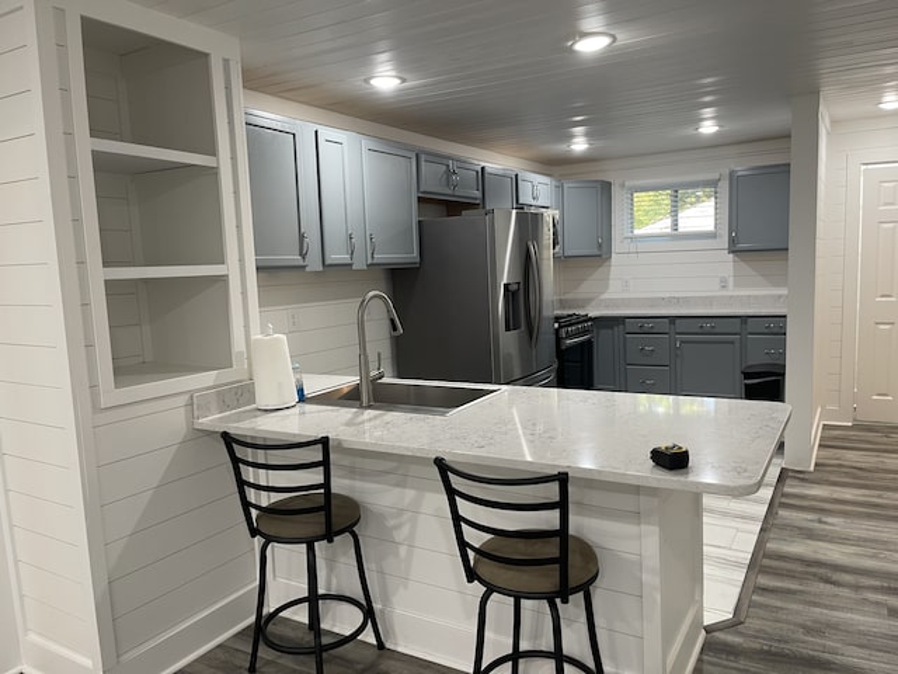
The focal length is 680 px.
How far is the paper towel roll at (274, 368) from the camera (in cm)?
260.9
